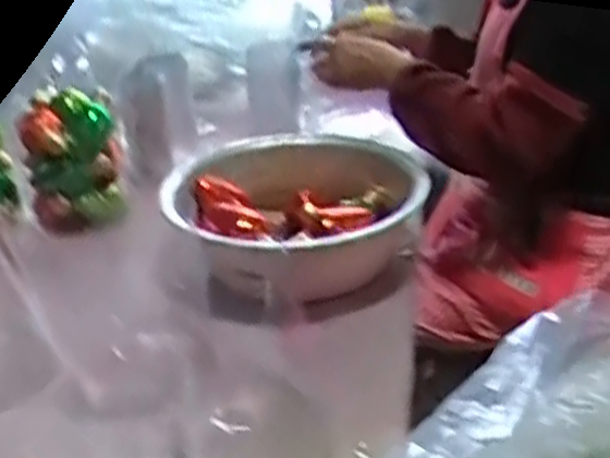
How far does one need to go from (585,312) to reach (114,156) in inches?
24.77

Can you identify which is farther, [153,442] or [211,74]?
[211,74]

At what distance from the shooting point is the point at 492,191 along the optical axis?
1041 millimetres

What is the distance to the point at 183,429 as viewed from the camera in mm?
665

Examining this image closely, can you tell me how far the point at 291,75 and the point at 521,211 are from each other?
0.372 m

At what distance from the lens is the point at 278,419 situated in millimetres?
725

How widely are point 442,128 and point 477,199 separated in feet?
0.566

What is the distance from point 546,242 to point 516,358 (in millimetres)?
510

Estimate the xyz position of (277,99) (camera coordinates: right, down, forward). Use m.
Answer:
(-0.040, -0.186, 1.194)

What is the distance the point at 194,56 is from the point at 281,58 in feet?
1.521

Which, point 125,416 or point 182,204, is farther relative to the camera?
point 182,204

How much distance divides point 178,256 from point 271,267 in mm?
97

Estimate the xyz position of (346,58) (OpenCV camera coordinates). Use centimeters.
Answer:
(5.5, -22.5, 108.7)

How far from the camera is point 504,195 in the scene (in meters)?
1.035

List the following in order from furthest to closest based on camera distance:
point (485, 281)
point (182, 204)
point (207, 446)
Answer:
point (485, 281) > point (182, 204) > point (207, 446)

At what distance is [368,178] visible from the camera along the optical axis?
38.44 inches

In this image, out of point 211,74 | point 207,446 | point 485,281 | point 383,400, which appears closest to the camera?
point 207,446

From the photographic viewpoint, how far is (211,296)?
0.802 meters

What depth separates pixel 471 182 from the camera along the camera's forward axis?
108.4 cm

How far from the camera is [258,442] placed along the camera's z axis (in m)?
0.696

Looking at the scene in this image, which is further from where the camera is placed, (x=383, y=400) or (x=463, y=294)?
(x=463, y=294)

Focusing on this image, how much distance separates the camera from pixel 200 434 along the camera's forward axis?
2.184 ft

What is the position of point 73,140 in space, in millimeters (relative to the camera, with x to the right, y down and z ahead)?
(-281, -108, 1012)
